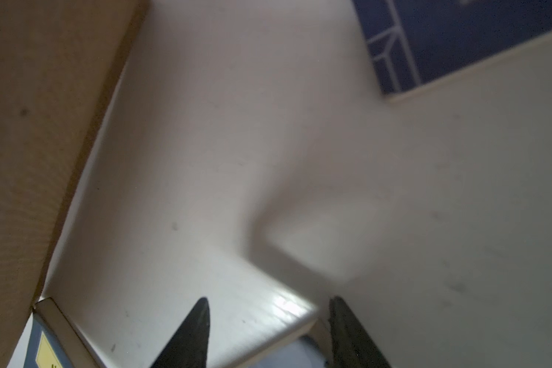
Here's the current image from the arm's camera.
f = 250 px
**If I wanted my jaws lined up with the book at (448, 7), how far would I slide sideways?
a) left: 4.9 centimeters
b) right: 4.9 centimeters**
b

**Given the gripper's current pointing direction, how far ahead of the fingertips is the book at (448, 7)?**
1.8 centimeters.

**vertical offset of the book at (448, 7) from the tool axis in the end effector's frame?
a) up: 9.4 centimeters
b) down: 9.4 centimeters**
a

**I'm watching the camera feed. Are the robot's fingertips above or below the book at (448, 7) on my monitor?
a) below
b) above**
a

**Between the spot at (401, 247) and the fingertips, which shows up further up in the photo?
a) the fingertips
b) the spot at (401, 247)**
b

